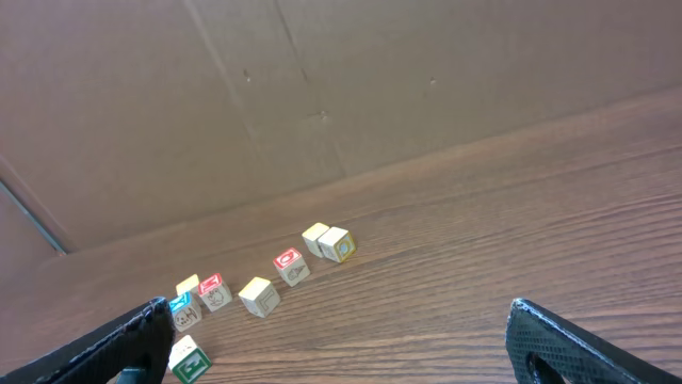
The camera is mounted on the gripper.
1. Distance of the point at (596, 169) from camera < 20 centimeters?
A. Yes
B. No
B
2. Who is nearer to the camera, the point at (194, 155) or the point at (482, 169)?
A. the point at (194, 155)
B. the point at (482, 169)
B
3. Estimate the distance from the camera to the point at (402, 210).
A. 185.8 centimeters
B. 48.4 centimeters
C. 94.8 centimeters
B
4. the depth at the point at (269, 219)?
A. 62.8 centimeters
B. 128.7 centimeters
A
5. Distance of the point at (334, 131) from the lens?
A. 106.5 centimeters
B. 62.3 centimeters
B
